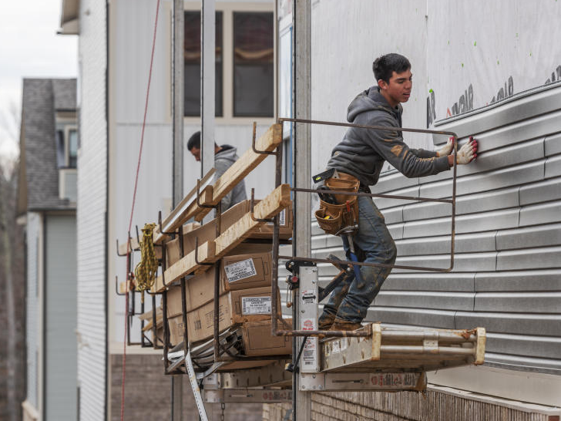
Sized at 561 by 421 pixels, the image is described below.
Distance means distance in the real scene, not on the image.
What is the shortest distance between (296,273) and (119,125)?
27241 mm

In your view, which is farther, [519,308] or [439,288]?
[439,288]

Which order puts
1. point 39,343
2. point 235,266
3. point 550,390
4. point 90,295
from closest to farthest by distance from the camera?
point 550,390 < point 235,266 < point 90,295 < point 39,343

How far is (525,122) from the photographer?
47.1 ft

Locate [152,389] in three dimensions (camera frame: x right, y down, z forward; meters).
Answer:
(-2.26, 3.16, 40.24)

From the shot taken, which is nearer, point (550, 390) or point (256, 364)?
point (550, 390)

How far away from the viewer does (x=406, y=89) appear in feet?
47.9

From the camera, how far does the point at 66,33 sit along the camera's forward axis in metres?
58.4

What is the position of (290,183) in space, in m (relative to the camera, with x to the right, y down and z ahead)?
(0.13, -0.34, 28.67)

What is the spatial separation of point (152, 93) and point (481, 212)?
2484 centimetres

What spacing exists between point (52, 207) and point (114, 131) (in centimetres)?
2406

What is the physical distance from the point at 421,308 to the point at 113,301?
77.7ft

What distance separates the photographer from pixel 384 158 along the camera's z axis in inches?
565

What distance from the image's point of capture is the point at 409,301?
60.7ft

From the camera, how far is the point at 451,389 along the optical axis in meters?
16.3

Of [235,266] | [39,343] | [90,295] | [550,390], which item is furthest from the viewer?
[39,343]

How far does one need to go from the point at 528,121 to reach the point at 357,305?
5.17 feet

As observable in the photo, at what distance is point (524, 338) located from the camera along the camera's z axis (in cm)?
1410

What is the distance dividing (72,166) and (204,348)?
46917 millimetres

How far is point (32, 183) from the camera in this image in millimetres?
67200

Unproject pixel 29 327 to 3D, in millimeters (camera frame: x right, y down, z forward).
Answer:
(-8384, 3902, 75998)

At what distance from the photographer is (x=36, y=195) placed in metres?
65.7

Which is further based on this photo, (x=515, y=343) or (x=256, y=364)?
(x=256, y=364)
